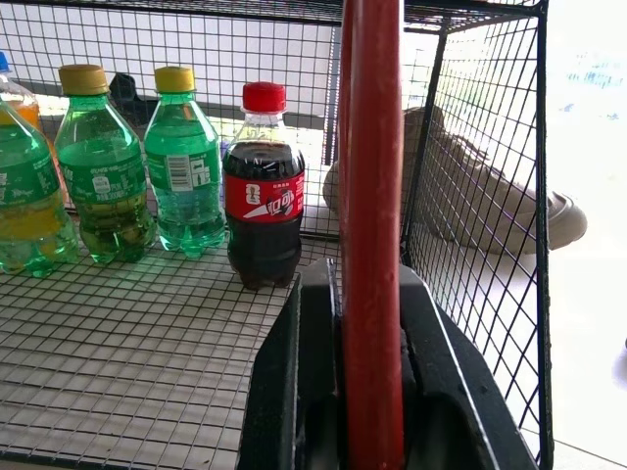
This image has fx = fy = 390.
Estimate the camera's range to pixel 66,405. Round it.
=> 21 centimetres
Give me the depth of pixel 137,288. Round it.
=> 31 centimetres
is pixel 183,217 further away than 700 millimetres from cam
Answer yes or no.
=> no
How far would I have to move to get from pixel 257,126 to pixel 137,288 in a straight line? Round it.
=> 16 centimetres
